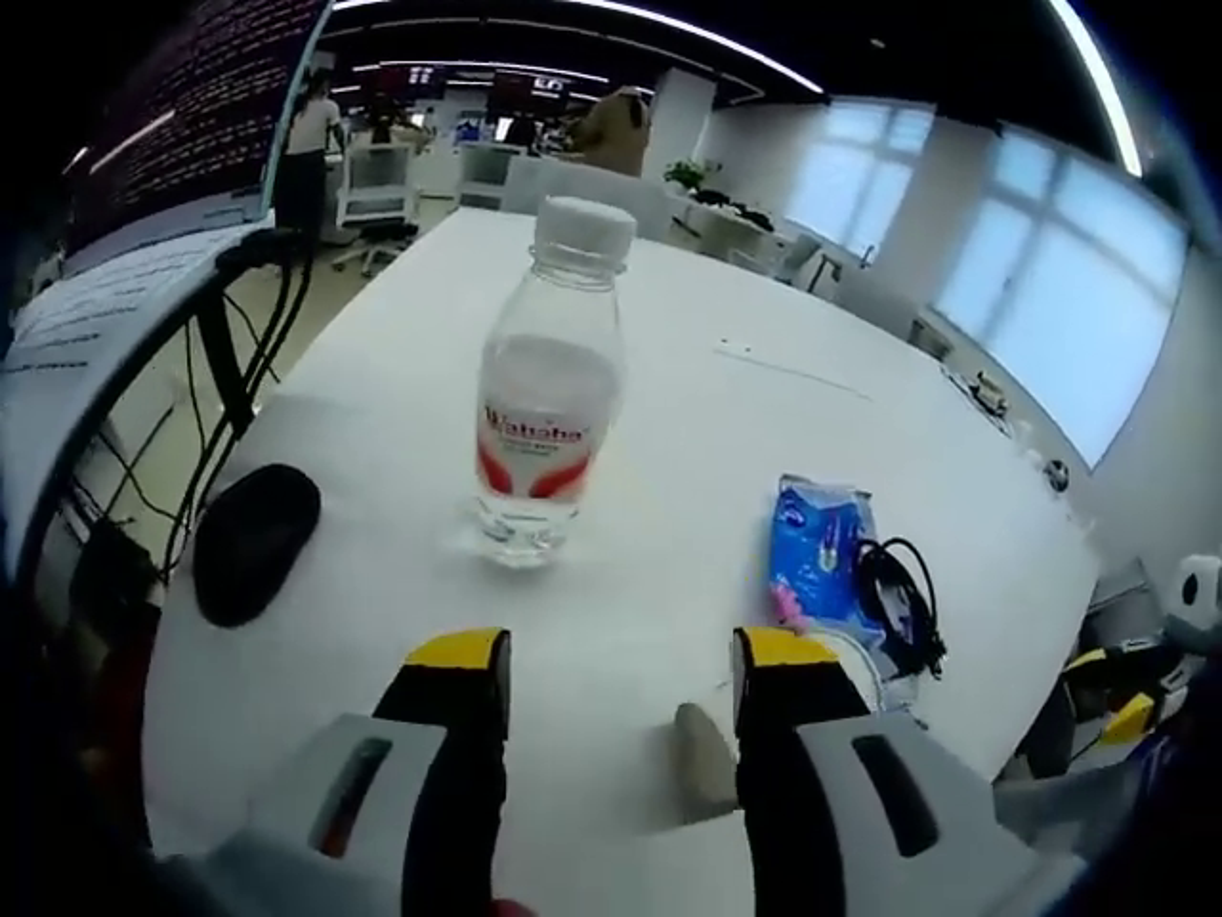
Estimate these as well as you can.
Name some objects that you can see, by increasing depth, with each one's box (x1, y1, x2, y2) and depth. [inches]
- clear plastic water bottle: [475, 197, 636, 567]; 5.1 in
- black coiled cable: [855, 537, 947, 678]; 10.1 in
- blue tissue pack: [769, 476, 886, 657]; 10.2 in
- white office chair: [502, 159, 670, 241]; 33.3 in
- white office chair: [834, 266, 918, 342]; 56.3 in
- white office chair: [330, 143, 418, 277]; 68.9 in
- white office chair: [456, 141, 525, 210]; 78.9 in
- white office chair: [773, 233, 821, 285]; 88.1 in
- white office chair: [790, 246, 844, 300]; 107.0 in
- green potted plant: [663, 160, 706, 195]; 118.1 in

